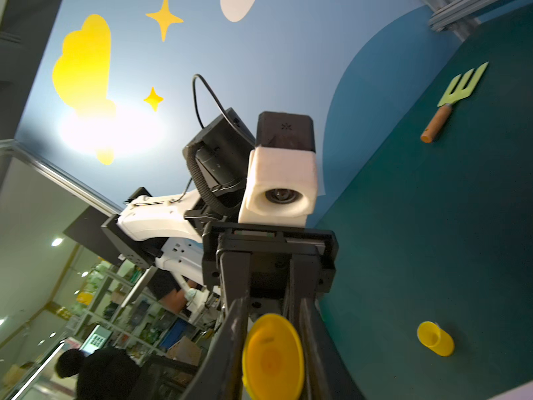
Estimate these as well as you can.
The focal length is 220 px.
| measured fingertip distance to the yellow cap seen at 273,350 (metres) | 0.018 |
